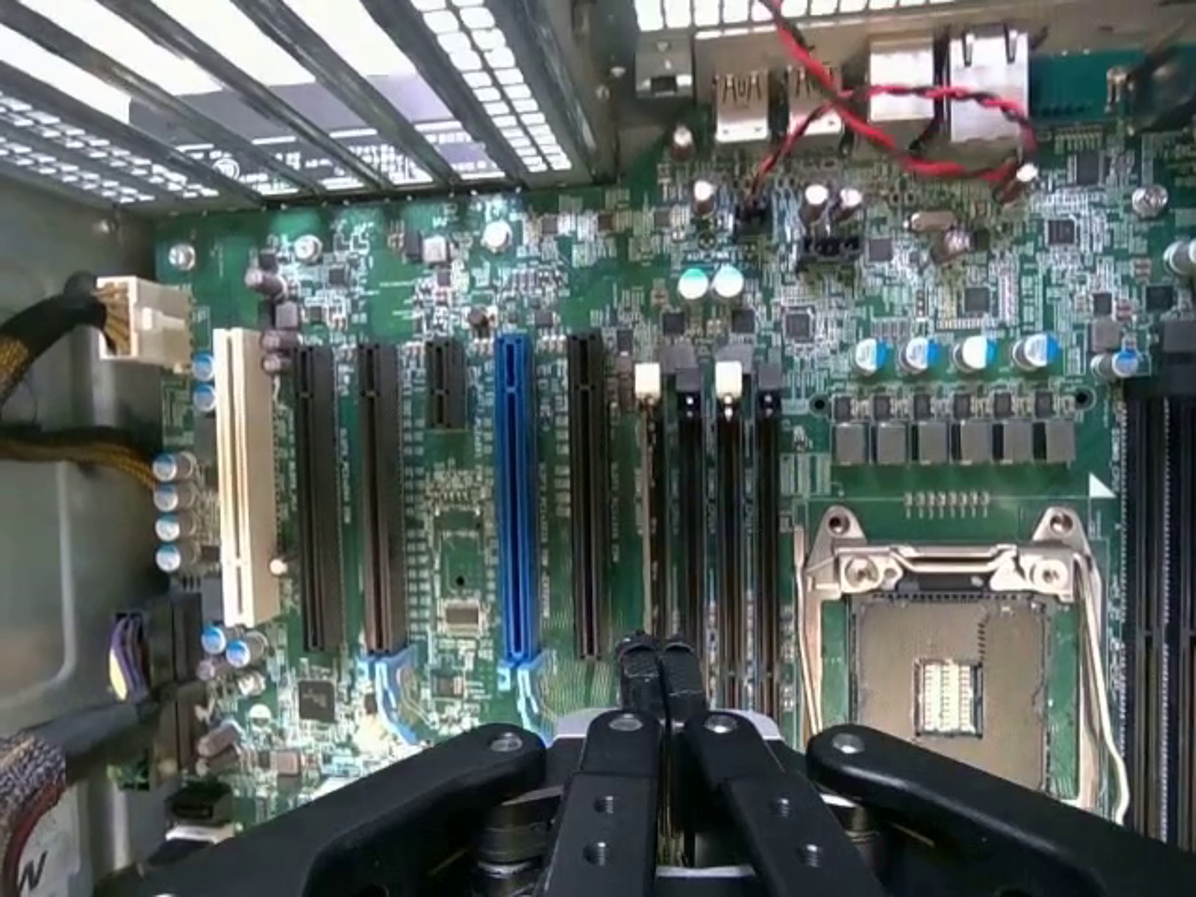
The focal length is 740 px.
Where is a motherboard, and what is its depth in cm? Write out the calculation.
Location: (499, 434)
Opposite edges: (164, 444), (1132, 437)
Apparent size = √((1132 − 164)² + (444 − 437)²) = 968 px
Actual size ≈ 27.5 cm
Depth = focal length × actual size / apparent size = 740 × 27.5 / 968 = 21.0 cm
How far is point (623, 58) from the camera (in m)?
0.176
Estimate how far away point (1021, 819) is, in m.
0.083
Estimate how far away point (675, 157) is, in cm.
20.0
